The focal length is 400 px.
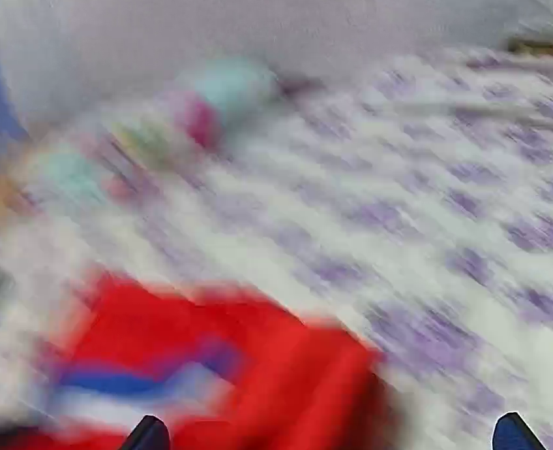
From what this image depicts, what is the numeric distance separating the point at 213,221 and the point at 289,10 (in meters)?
0.55

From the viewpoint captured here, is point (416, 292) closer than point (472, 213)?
Yes

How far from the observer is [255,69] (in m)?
0.80

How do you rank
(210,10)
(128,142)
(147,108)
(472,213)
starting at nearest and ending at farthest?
(472,213), (128,142), (147,108), (210,10)

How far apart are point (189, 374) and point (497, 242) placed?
0.808 feet

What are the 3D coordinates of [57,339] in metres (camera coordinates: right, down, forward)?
(-0.198, 0.089, 0.308)

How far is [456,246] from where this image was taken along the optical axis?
288 mm

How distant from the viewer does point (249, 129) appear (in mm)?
739

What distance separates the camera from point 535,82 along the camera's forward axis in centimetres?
50.2

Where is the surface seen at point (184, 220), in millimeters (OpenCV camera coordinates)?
(-108, -8, 463)

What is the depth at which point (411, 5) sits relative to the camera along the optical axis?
629 millimetres

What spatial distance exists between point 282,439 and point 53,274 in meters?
0.39

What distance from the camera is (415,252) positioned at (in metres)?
0.29

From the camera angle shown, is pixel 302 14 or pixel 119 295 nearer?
pixel 119 295

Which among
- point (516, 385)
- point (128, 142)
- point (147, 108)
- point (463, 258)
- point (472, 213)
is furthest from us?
point (147, 108)

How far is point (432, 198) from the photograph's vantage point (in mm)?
369

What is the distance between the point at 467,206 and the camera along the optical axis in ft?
1.13

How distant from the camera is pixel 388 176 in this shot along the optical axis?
445 mm

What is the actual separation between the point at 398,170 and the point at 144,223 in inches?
12.29

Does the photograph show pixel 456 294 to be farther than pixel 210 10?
No

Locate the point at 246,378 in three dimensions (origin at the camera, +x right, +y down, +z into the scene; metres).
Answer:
(-0.014, 0.065, 0.162)

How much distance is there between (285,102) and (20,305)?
65.0 cm

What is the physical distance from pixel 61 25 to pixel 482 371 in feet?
3.98
